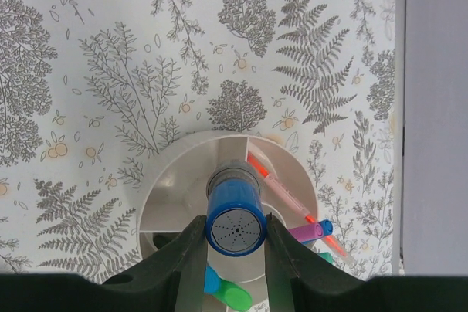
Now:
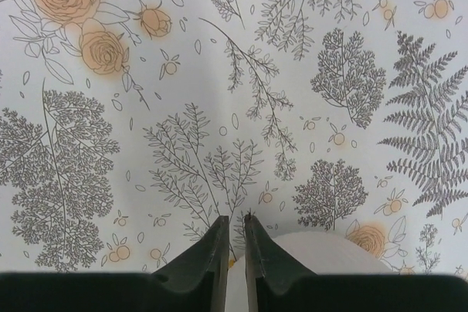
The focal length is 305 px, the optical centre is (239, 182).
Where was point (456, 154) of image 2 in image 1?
[331, 85]
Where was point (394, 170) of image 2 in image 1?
[286, 93]
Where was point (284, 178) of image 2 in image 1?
[199, 92]
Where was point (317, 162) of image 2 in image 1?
[225, 81]
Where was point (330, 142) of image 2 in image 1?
[235, 66]
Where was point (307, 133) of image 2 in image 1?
[216, 56]
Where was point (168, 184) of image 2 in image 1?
[101, 90]
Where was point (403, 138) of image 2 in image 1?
[291, 68]
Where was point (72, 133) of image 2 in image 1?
[13, 36]
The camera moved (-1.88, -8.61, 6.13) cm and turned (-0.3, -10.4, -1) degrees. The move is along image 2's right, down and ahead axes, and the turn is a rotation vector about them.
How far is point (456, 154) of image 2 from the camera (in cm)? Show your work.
Same point in image 1: (331, 85)
Lens distortion: small
Without the rotation = (331, 85) rotated by (0.3, 10.4, 1) degrees = (398, 78)
Disparity in y = 78 − 154 = -76 px
Pixels from centre = 78 − 182 = -104 px
Depth = (focal length × move down − pixels from centre × move ahead) / disparity = (305 × (-8.61) − (-104) × 6.13) / (-76) = (-2626.05 − (-637.52)) / (-76) = -1988.53 / (-76) = 26.2 cm
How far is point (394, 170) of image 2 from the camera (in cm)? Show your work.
Same point in image 1: (286, 93)
Lens distortion: small
Without the rotation = (286, 93) rotated by (0.3, 10.4, 1) degrees = (347, 88)
Disparity in y = 88 − 170 = -82 px
Pixels from centre = 88 − 182 = -94 px
Depth = (focal length × move down − pixels from centre × move ahead) / disparity = (305 × (-8.61) − (-94) × 6.13) / (-82) = (-2626.05 − (-576.22)) / (-82) = -2049.83 / (-82) = 25.0 cm
